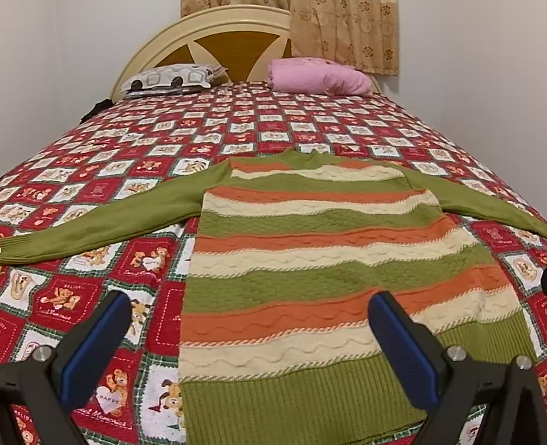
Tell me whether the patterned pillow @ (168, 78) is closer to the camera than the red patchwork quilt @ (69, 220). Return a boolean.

false

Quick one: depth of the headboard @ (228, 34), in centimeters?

About 156.0cm.

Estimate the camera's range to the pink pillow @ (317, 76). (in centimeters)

130.7cm.

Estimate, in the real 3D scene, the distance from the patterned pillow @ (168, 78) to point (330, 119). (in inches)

The distance is about 41.2in.

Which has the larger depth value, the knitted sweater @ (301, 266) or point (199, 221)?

Point (199, 221) is farther.

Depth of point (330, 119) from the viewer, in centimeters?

Close to 93.2cm.

